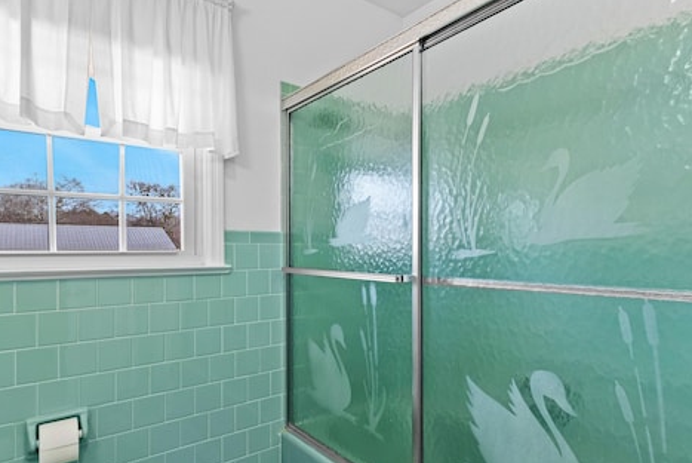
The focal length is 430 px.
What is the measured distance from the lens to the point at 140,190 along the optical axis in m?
1.62

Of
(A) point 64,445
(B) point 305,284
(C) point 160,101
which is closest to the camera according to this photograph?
(A) point 64,445

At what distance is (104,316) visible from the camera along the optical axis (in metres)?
1.47

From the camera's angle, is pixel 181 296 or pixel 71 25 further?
pixel 181 296

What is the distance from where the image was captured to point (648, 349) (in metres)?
0.91

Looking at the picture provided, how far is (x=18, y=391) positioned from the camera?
4.24 ft

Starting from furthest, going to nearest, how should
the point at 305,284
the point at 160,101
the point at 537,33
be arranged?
the point at 305,284, the point at 160,101, the point at 537,33

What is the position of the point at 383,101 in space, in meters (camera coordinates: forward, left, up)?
(1.53, -0.12, 0.45)

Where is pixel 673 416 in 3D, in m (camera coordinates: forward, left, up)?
(0.88, -0.64, -0.36)

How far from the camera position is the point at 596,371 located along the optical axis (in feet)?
3.21

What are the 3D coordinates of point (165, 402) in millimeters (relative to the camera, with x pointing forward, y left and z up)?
(1592, 701, -663)

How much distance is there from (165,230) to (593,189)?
1438 mm

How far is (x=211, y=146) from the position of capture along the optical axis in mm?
1658

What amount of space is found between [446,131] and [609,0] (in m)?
0.45

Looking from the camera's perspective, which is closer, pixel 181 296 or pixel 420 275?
pixel 420 275

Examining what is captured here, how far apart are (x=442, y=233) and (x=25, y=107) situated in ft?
4.36

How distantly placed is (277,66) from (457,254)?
4.15ft

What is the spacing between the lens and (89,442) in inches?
56.2

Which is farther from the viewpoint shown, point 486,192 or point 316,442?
point 316,442

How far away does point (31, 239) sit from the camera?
1385mm

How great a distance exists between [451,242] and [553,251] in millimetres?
287

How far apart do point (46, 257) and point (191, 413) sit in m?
0.80

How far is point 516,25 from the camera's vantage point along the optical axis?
1.15 meters
